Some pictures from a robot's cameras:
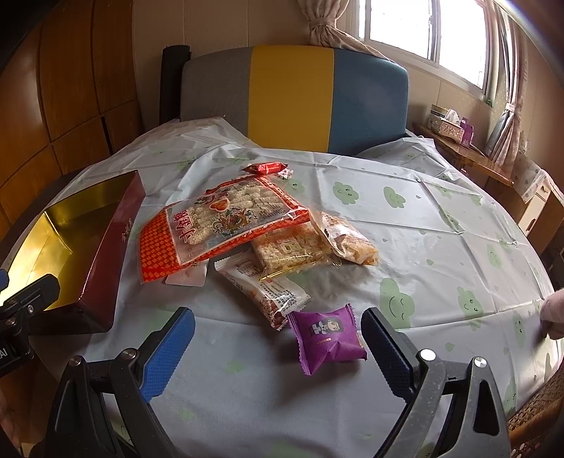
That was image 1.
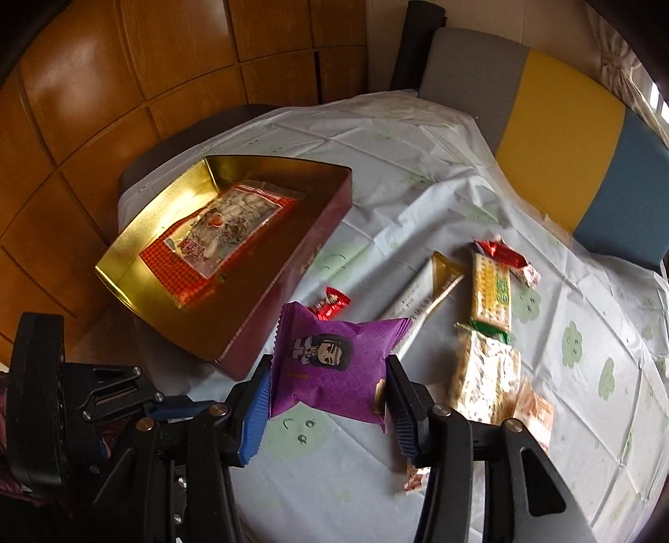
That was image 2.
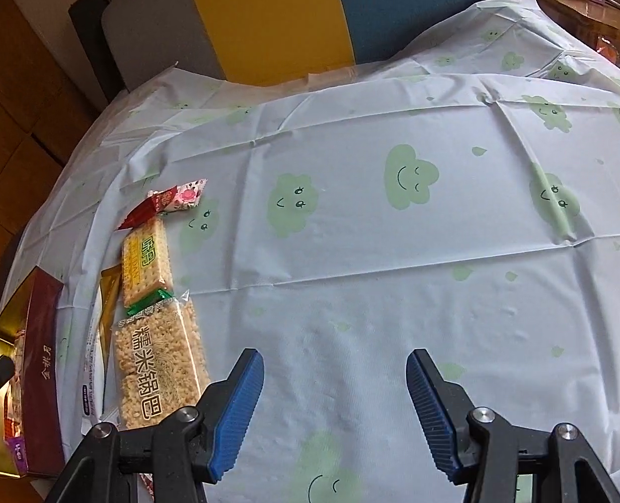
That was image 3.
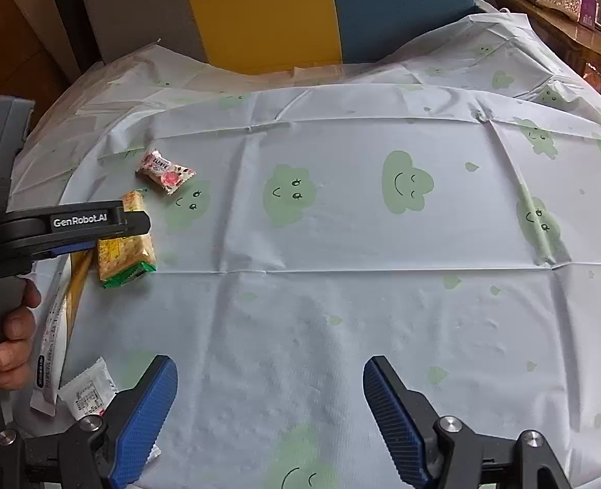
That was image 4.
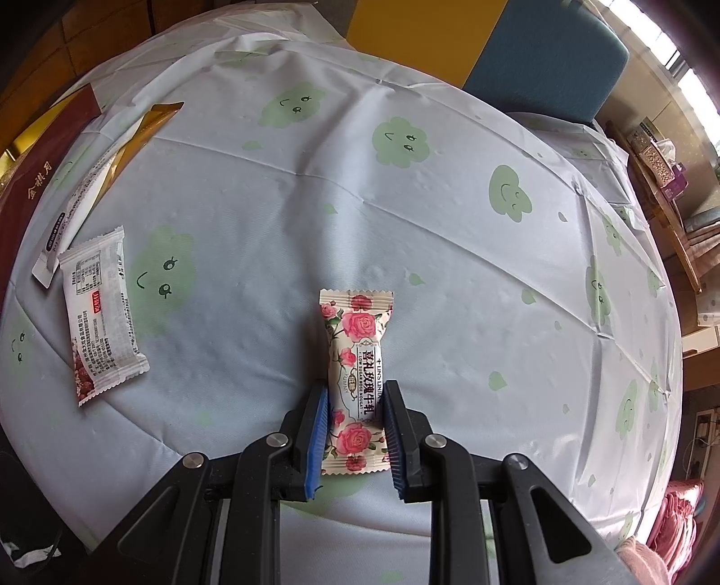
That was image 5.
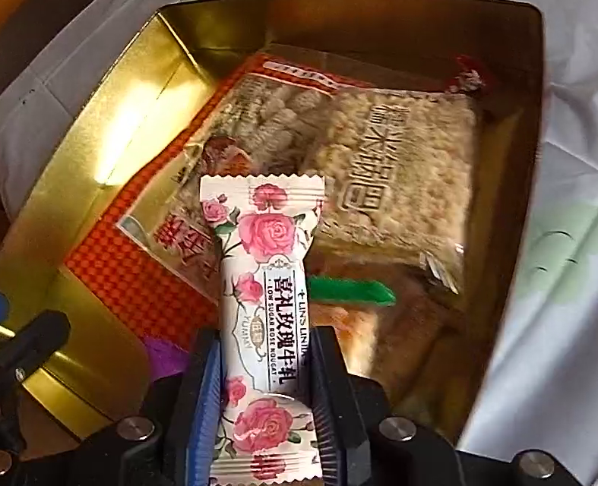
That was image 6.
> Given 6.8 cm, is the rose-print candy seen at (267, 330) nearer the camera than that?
no
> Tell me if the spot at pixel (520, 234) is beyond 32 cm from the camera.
no
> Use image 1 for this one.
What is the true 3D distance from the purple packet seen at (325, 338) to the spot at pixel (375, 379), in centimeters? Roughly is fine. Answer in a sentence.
Taking depth into account, the purple packet seen at (325, 338) and the spot at pixel (375, 379) are 7 cm apart.
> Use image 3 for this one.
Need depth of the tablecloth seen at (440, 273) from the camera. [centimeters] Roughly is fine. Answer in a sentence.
The distance between the lens and the tablecloth seen at (440, 273) is 18 cm.
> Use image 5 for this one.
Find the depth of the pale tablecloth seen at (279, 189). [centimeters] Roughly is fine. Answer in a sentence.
The pale tablecloth seen at (279, 189) has a depth from the camera of 15 cm.
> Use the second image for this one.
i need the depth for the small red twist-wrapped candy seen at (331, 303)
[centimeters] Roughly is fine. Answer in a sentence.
The small red twist-wrapped candy seen at (331, 303) has a depth from the camera of 24 cm.
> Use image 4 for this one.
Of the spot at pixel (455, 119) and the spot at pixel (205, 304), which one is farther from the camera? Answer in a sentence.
Between the spot at pixel (205, 304) and the spot at pixel (455, 119), the more distant from the lens is the spot at pixel (455, 119).
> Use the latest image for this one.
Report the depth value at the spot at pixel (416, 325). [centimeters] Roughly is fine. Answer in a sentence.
The estimated depth of the spot at pixel (416, 325) from the camera is 17 cm.
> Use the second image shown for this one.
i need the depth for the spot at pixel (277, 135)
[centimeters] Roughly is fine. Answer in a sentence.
The camera sees the spot at pixel (277, 135) at a depth of 49 cm.
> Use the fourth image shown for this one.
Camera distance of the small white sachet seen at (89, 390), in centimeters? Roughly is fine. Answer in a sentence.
The small white sachet seen at (89, 390) is at a depth of 17 cm.
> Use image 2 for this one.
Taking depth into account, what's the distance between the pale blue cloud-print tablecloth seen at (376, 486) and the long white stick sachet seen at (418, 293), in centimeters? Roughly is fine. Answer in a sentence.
Taking depth into account, the pale blue cloud-print tablecloth seen at (376, 486) and the long white stick sachet seen at (418, 293) are 18 cm apart.
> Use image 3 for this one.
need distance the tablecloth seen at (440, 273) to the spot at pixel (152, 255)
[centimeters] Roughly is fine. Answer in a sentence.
The straight-line distance between the tablecloth seen at (440, 273) and the spot at pixel (152, 255) is 24 cm.
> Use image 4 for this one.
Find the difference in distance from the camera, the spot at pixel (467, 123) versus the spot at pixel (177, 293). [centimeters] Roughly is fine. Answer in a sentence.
Relative to the camera, the spot at pixel (467, 123) is deeper than the spot at pixel (177, 293) by 5 cm.
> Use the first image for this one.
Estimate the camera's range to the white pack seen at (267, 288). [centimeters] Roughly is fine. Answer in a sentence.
The depth of the white pack seen at (267, 288) is 19 cm.
